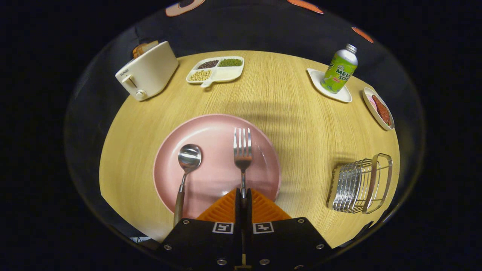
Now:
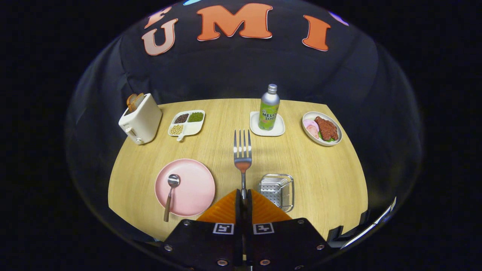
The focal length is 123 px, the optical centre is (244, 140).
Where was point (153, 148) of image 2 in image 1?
[160, 102]
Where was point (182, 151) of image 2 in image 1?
[207, 104]
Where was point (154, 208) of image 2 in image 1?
[153, 200]
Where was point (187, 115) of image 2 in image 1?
[217, 61]
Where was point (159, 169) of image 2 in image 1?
[164, 134]
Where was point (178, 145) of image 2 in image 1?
[201, 95]
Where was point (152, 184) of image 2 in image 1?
[151, 161]
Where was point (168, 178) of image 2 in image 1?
[181, 152]
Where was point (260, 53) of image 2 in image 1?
[313, 18]
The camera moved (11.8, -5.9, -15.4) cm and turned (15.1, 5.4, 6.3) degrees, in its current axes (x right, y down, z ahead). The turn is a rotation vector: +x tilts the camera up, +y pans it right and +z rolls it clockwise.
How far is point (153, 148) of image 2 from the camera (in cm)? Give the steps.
Match in image 1: (160, 102)
Lens distortion: too large to triangulate
Depth ≈ 42.1 cm
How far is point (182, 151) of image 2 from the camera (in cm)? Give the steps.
Match in image 1: (207, 104)
Lens distortion: too large to triangulate
Depth ≈ 41.2 cm
